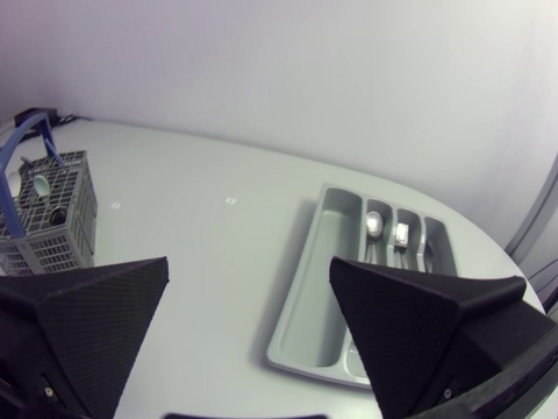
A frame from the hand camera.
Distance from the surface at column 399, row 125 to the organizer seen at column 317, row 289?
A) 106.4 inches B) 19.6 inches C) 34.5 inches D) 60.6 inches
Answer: B)
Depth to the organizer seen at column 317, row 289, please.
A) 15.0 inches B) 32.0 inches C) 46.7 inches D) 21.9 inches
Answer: A)
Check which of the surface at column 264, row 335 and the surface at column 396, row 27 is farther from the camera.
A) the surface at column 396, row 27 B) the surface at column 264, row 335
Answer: A)
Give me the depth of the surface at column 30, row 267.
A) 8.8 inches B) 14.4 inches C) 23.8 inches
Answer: A)
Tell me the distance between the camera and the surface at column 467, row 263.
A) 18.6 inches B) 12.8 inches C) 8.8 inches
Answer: A)
